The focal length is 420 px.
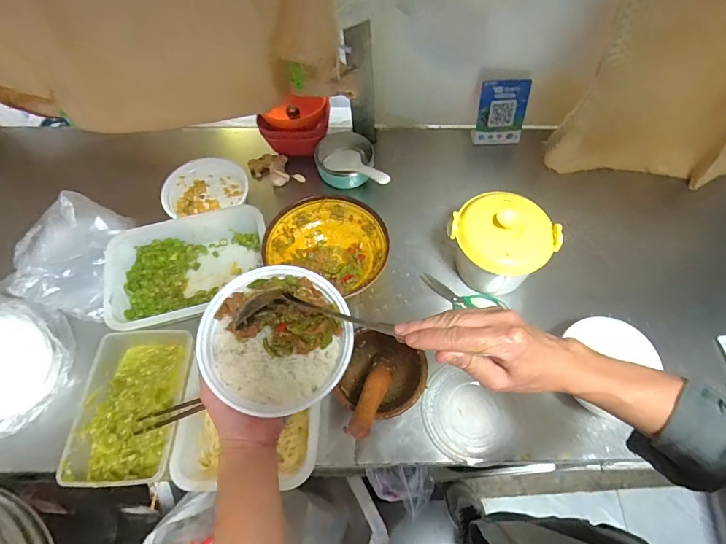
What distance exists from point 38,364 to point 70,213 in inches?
10.76

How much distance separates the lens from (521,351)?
32.9 cm

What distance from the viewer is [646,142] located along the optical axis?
90.9 centimetres

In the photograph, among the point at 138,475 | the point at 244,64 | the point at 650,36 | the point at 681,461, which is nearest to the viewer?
the point at 681,461

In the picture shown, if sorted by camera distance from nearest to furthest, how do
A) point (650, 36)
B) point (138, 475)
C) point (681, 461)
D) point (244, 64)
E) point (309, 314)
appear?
point (681, 461)
point (309, 314)
point (138, 475)
point (650, 36)
point (244, 64)

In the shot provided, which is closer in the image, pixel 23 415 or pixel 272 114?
pixel 23 415

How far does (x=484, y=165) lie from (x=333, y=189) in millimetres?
397

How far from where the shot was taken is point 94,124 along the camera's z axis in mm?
958

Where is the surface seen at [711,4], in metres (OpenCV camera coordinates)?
(0.608, -0.466, 0.670)

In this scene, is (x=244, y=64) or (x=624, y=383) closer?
(x=624, y=383)

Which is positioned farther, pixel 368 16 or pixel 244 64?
pixel 244 64

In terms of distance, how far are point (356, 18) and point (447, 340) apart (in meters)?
0.64

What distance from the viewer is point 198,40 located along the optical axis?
3.064ft

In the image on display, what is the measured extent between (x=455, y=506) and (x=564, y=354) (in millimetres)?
1093

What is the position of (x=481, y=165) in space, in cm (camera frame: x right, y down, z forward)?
(30.9, -27.3, 104.6)

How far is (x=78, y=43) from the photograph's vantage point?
853mm

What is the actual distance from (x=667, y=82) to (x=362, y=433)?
92.2 centimetres

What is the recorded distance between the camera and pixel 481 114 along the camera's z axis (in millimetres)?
942

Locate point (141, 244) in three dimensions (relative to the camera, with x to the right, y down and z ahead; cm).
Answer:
(-42.2, -5.3, 85.1)

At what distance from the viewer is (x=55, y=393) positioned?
0.75 m

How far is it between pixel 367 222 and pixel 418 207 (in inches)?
5.82

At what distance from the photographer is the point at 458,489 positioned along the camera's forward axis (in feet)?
4.20

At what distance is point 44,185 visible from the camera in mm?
1194
